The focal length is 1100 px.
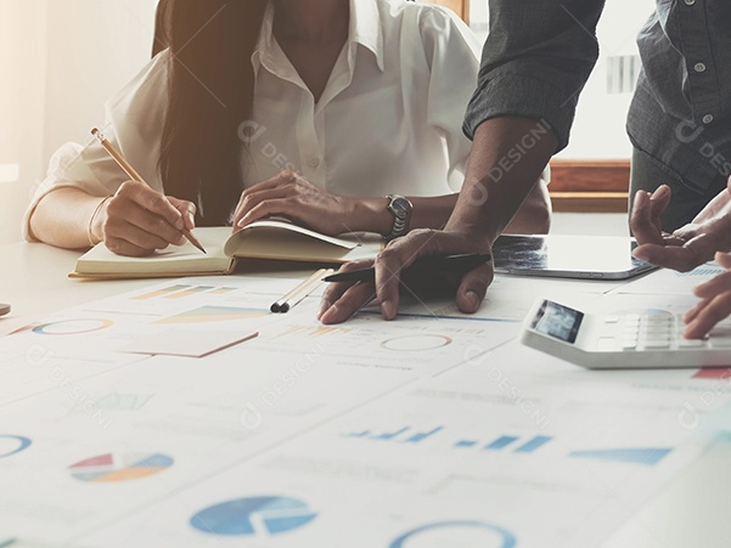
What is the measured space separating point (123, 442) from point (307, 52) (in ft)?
4.38

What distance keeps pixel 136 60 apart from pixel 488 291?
2.35 meters

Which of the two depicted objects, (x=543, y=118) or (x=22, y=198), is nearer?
(x=543, y=118)

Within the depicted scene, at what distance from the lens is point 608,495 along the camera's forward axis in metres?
0.51

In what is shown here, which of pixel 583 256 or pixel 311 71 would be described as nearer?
pixel 583 256

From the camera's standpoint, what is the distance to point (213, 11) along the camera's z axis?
1747 millimetres

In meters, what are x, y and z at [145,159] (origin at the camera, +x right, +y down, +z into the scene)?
(-0.36, -0.19, 1.81)

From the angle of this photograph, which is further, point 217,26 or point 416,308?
point 217,26

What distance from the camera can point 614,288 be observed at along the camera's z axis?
3.58 feet

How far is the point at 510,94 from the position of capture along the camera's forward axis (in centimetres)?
137

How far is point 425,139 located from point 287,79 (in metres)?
0.25

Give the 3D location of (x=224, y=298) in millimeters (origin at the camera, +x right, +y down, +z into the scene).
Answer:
(-140, 24, 1100)

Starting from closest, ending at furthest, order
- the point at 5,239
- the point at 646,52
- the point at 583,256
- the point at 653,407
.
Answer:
the point at 653,407
the point at 583,256
the point at 646,52
the point at 5,239

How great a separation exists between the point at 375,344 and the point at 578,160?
2.05 metres

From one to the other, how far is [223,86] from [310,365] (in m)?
1.03

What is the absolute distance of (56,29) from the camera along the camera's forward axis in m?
3.18

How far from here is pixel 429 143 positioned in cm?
186

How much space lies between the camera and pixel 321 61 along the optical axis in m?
1.84

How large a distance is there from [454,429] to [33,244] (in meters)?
1.11

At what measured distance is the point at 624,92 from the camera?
9.17 ft

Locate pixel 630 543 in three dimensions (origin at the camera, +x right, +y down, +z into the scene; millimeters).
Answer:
(108, 110, 448)

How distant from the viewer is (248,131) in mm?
1804

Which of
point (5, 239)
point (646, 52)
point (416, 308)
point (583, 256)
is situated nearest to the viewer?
point (416, 308)
